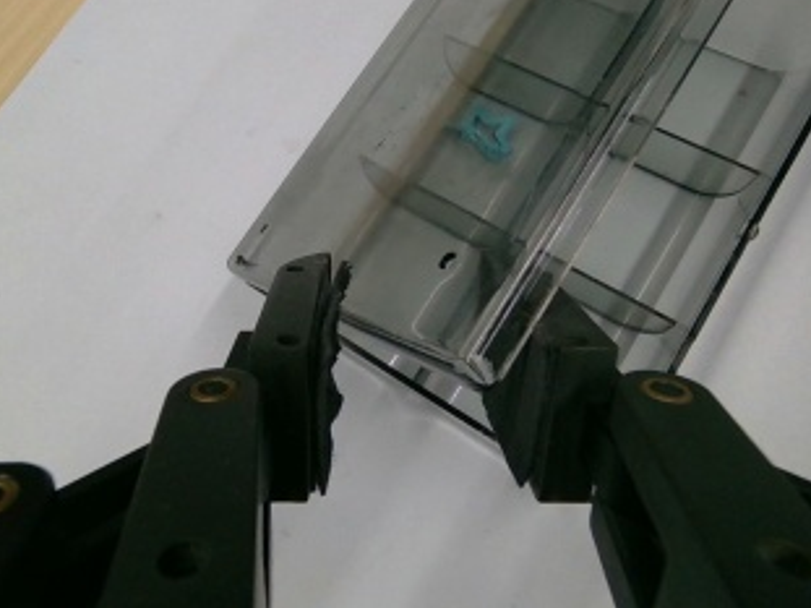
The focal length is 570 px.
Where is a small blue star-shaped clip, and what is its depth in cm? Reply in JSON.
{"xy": [483, 129], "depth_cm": 22.8}
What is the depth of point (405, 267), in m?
0.219
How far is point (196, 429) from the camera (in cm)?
6.7
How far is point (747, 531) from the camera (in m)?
0.052
